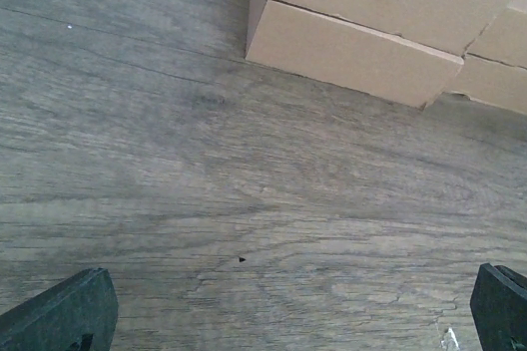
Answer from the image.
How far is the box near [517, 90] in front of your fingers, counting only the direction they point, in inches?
It's 13.3 in.
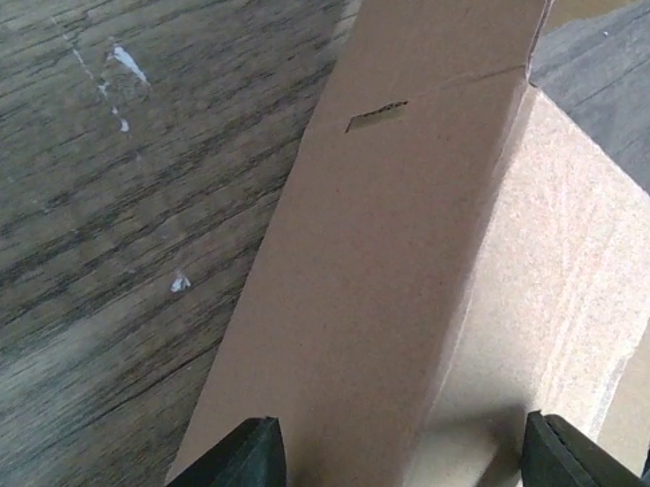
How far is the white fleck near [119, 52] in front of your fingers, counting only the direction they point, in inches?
It's 3.3 in.
